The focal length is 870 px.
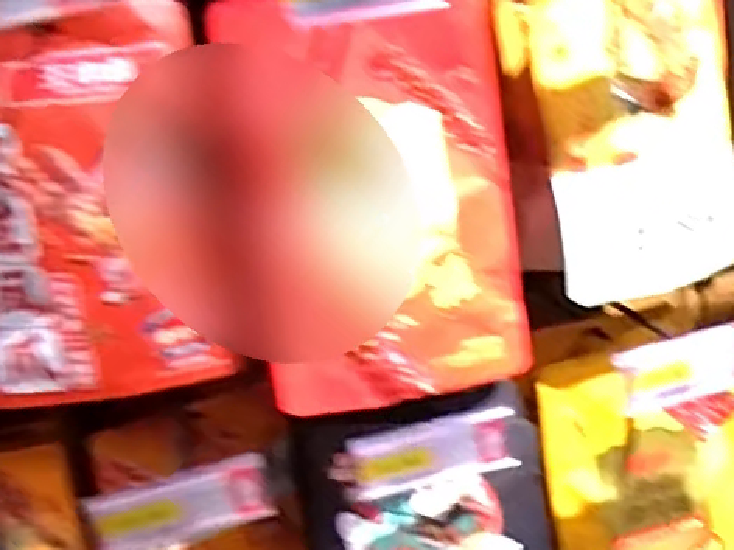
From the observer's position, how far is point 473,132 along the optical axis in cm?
55.0

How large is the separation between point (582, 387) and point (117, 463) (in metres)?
0.36

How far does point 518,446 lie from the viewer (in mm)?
595

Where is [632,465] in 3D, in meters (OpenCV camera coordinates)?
(0.205, 0.148, 0.667)

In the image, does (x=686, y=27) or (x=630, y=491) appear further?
(x=630, y=491)

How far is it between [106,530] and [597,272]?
350 millimetres

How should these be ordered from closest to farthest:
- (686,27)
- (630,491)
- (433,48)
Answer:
(433,48) → (686,27) → (630,491)

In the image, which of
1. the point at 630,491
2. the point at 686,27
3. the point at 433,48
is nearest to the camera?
the point at 433,48

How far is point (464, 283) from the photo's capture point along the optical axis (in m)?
0.55

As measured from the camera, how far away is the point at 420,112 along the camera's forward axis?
0.55m

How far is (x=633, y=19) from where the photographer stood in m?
0.59

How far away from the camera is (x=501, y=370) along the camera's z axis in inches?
21.98

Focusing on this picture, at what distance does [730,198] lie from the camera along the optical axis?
614 mm

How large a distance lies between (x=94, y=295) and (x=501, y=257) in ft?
0.84

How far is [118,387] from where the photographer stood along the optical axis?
0.58 m

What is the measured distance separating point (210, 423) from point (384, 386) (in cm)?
22.1

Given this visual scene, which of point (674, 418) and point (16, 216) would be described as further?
point (674, 418)

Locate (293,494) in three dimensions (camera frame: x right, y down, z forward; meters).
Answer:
(-0.061, 0.184, 0.740)

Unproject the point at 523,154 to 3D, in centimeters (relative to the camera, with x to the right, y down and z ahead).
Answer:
(11.7, -9.0, 64.3)

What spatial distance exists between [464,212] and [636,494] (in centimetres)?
29.0

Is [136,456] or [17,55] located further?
[136,456]

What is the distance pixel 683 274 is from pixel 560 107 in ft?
0.48

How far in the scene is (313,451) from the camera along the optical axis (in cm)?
72.4
